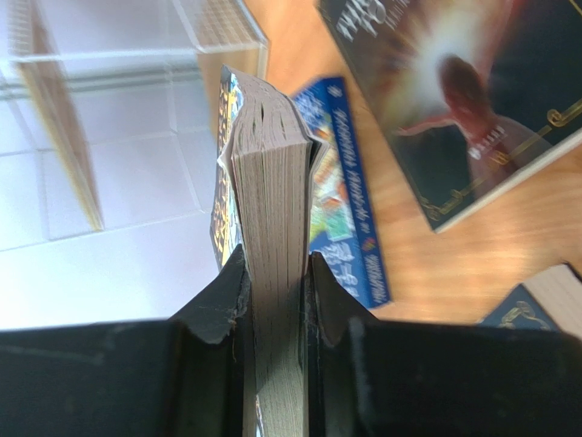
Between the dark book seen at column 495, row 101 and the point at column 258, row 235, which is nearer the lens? the point at column 258, row 235
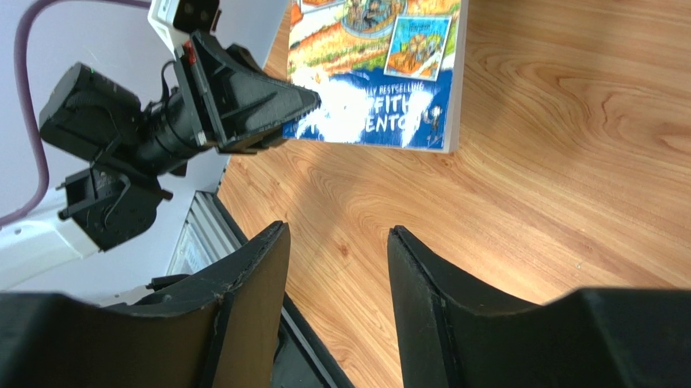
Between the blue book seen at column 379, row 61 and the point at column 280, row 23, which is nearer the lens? the blue book seen at column 379, row 61
